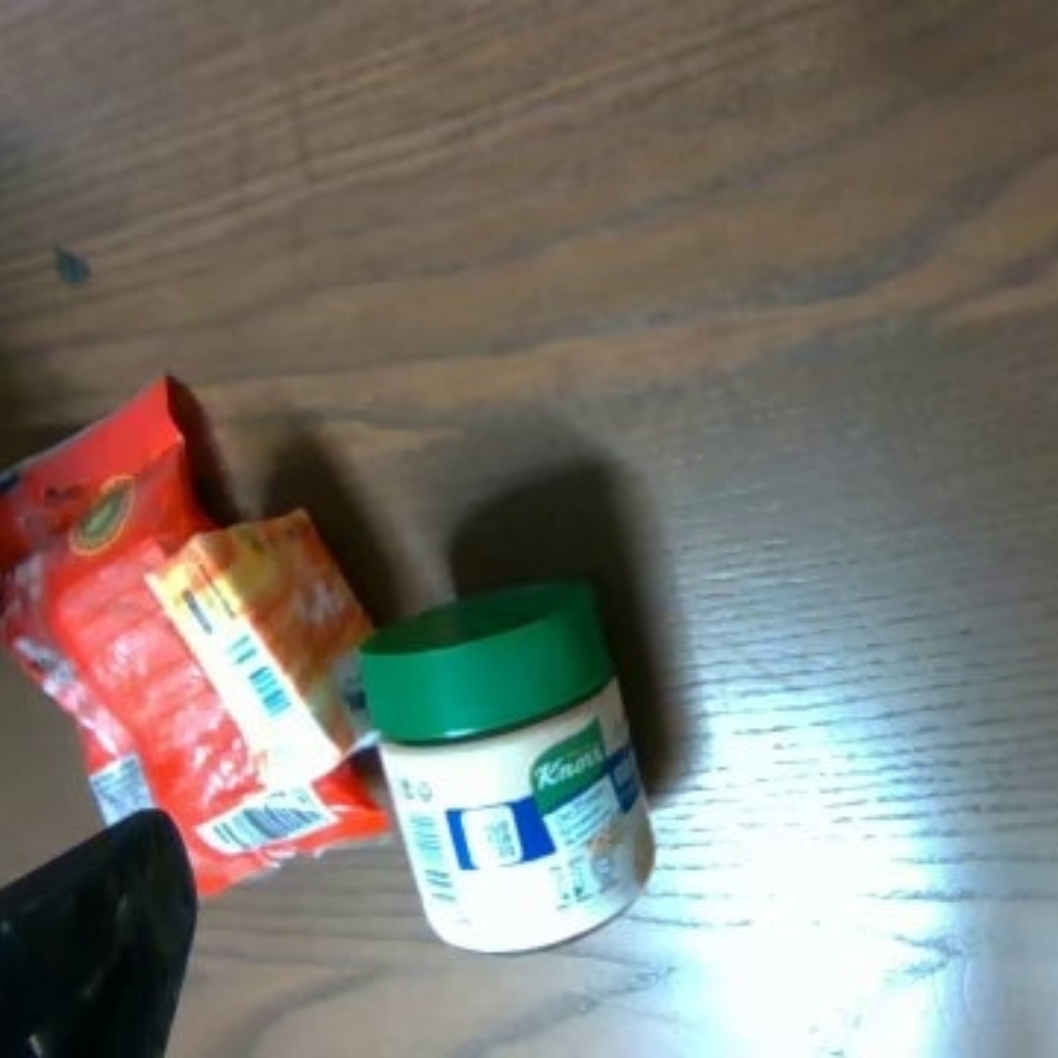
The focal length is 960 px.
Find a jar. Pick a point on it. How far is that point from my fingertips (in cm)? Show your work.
Where the fingertips would meet: pixel (644, 875), depth ~ 9.5 cm
Jar: pixel (489, 674), depth ~ 23.1 cm
Forward = object depth - fingertip depth = 23.1 - 9.5 = 13.6 cm
Right of the fingertips ~ -3.8 cm
Down from the fingertips ~ 0.1 cm
Total distance = sqrt(forward**2 + right**2 + down**2) = sqrt(13.6**2 + (-3.8)**2 + 0.1**2) = 14.1 cm
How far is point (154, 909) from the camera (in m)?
0.090
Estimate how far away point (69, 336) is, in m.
0.320
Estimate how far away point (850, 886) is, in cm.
28.1
